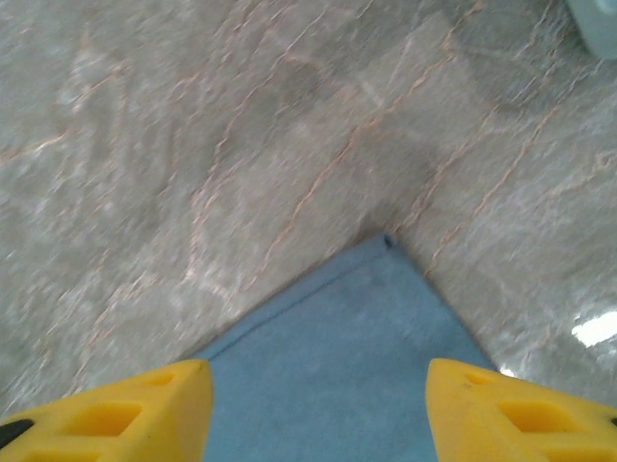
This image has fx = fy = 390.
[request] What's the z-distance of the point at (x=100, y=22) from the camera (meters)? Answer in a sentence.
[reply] Relative to the camera, the point at (x=100, y=22) sits at a depth of 0.139 m.
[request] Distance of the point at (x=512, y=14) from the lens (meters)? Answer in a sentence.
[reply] The z-distance from the camera to the point at (x=512, y=14) is 0.113 m.
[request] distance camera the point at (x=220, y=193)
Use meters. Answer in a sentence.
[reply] In this image, the depth of the point at (x=220, y=193) is roughly 0.144 m.
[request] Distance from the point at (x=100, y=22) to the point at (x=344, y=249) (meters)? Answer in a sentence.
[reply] The direct distance between the point at (x=344, y=249) and the point at (x=100, y=22) works out to 0.118 m.
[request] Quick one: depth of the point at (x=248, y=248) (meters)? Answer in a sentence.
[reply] Seen from the camera, the point at (x=248, y=248) lies at a depth of 0.146 m.
